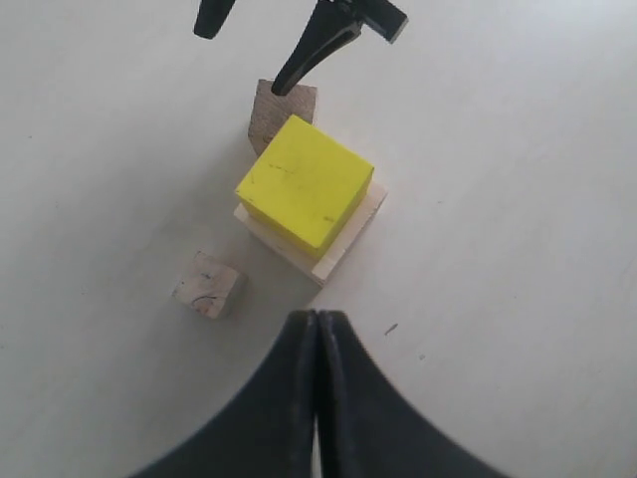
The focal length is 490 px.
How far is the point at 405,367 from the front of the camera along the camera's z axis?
0.396 m

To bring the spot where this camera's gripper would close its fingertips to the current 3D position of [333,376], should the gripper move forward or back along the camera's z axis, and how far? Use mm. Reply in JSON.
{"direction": "back", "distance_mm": 34}

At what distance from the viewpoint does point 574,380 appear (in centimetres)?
39.3

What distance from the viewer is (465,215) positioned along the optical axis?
0.421 meters

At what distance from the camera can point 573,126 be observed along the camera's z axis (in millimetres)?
436

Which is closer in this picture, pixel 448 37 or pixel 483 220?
pixel 483 220

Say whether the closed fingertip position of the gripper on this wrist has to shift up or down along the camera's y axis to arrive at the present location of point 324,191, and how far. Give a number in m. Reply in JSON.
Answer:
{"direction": "up", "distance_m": 0.046}

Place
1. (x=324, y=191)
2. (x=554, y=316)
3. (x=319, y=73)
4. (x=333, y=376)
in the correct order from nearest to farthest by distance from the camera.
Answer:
(x=333, y=376) < (x=324, y=191) < (x=554, y=316) < (x=319, y=73)

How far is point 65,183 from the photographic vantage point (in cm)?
42.9

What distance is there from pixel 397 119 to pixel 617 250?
0.215 meters

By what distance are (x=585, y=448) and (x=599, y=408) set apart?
0.032 metres

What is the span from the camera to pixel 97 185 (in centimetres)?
42.9

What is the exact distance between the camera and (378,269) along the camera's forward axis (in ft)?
1.352

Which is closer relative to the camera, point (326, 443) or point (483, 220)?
point (326, 443)

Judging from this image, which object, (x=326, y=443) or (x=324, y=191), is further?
(x=324, y=191)

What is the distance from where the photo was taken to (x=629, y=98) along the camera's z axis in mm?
441

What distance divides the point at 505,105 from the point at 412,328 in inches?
8.45

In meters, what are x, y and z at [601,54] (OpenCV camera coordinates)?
(0.259, -0.148, 0.450)

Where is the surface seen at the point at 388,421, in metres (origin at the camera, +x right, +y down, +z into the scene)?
(0.011, 0.030, 0.072)

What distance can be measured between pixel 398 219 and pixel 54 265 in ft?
0.962

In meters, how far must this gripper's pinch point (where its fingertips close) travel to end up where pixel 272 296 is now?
0.293

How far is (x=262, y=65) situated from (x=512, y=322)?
0.311 meters

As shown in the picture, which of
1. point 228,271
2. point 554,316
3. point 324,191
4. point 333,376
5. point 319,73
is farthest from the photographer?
point 319,73

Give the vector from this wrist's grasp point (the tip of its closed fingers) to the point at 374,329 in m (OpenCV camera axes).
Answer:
(0.046, 0.060, 0.282)

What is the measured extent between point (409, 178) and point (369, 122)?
0.062 meters

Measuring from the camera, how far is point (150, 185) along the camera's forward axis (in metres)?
0.428

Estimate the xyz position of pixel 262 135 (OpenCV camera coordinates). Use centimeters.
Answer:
(-4.3, -6.3, 38.4)
